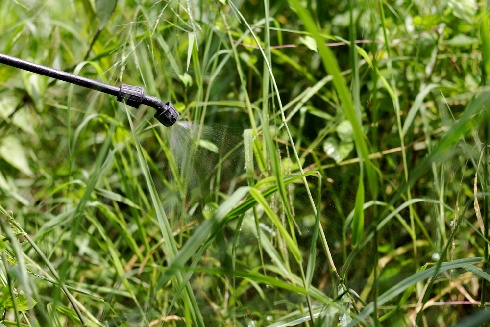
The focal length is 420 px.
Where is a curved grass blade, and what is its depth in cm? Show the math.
Pixel: (415, 280)
Endpoints: (349, 325), (481, 258)
Span in pixels = √((481 - 349)² + (325 - 258)²) = 148 px
Real span ≈ 15.8 cm
Distance = focal length · real span / span in pixels = 420 · 15.8 / 148 = 44.8 cm
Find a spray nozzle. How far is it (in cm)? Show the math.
Pixel: (149, 101)
Endpoints: (119, 88), (178, 118)
Span in pixels = √((178 - 119)² + (118 - 88)²) = 66 px
Real span ≈ 7.8 cm
Distance = focal length · real span / span in pixels = 420 · 7.8 / 66 = 49.6 cm
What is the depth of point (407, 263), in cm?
67.5
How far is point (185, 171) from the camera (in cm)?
64.8
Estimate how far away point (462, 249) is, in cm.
67.7
